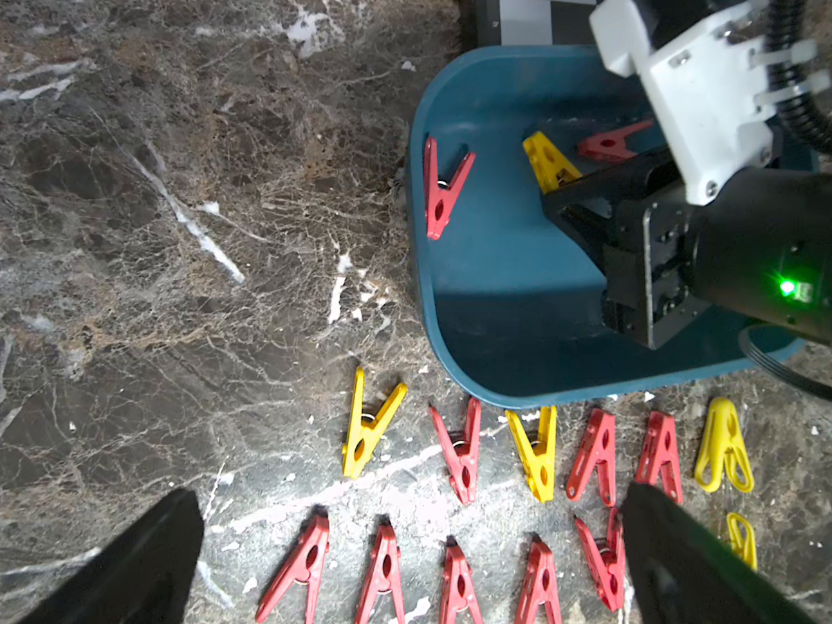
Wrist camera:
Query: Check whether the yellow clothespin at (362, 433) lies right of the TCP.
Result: No.
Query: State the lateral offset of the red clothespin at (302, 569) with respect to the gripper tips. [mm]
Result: Left by 55 mm.
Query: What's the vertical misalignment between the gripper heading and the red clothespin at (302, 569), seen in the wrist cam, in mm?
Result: Down by 157 mm.
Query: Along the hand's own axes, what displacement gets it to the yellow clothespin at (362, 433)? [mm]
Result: Left by 24 mm, then down by 103 mm, then forward by 113 mm.
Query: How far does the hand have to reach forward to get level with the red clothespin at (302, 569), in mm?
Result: 76 mm.
